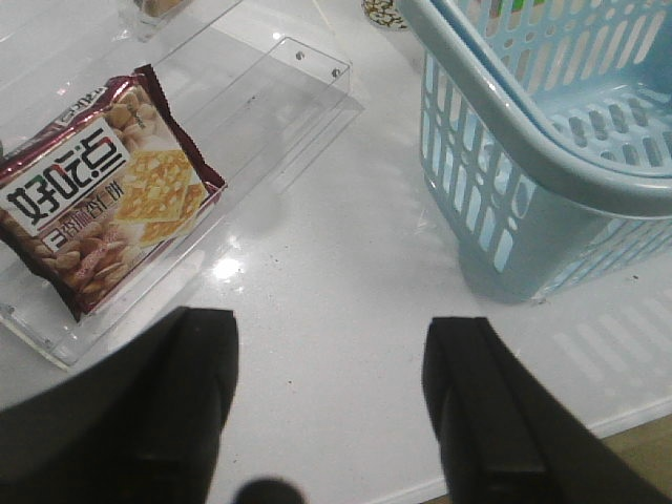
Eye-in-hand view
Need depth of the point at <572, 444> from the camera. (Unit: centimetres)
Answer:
Somewhere near 7.5 centimetres.
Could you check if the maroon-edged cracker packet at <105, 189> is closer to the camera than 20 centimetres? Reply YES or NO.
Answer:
NO
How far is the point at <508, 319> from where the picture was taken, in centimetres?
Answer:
Roughly 38.3 centimetres.
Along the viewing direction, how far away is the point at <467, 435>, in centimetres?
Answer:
Its depth is about 8.0 centimetres.
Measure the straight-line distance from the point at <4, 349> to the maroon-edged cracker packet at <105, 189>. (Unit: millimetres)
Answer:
My estimate is 148 millimetres.
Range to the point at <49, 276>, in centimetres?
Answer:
Depth: 34.2 centimetres.
